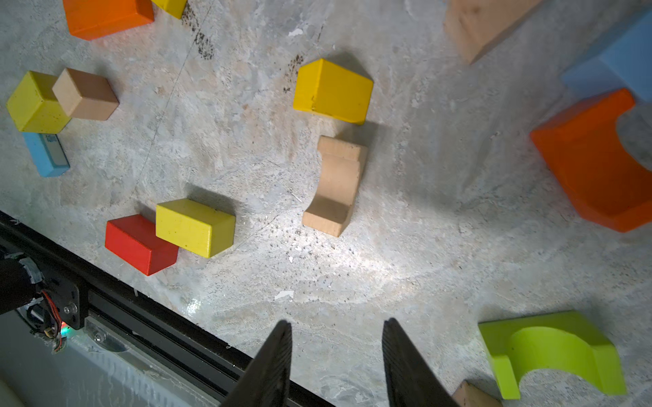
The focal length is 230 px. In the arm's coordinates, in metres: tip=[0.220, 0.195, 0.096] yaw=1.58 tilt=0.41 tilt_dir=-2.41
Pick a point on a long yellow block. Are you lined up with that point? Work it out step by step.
Long yellow block: at (191, 225)
Where the gripper would land: (363, 250)
Gap right in the image ≈ -0.139 m
Gap up in the image ≈ 0.016 m
Image right, in the arm's axes = (cos(yaw), sin(yaw)) = (cos(1.58), sin(1.58)) = (-0.009, 1.000)
Image up, in the arm's axes = (-sin(yaw), cos(yaw)) = (-1.000, -0.009)
Move = gap right × image right + gap up × image up = -0.139 × (-0.009, 1.000) + 0.016 × (-1.000, -0.009) = (-0.015, -0.139) m
New position = tip + move = (0.220, 0.195) + (-0.015, -0.139) = (0.205, 0.056) m
Length of the move = √((-0.015)² + (-0.139)²) = 0.140 m
Lined up (within 0.02 m)? 0.140 ≥ 0.02, so no
